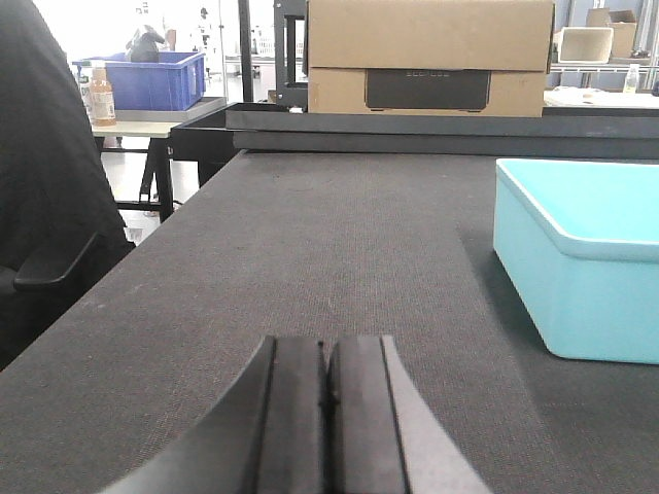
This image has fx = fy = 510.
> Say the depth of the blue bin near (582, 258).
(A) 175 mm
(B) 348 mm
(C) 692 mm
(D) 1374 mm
B
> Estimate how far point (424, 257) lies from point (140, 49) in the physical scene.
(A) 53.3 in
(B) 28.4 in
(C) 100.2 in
A
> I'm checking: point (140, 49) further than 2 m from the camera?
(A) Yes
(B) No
B
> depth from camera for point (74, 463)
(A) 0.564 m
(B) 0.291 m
B
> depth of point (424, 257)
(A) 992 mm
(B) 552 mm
B
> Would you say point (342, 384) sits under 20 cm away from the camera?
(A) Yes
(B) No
A
